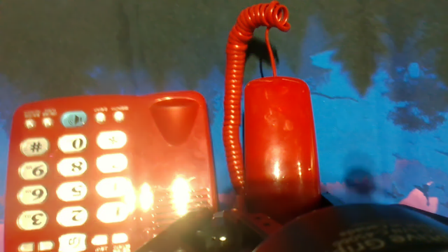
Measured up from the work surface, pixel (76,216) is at 43 mm.
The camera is 293 mm above the work surface.
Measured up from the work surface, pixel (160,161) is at 33 mm.
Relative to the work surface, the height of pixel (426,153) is 0 mm.
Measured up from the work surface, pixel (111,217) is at 43 mm.
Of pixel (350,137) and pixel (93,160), pixel (350,137) is lower.
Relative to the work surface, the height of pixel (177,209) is 39 mm.
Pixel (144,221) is 42 mm above the work surface.
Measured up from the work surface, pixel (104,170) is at 37 mm.
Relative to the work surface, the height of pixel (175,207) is 39 mm.
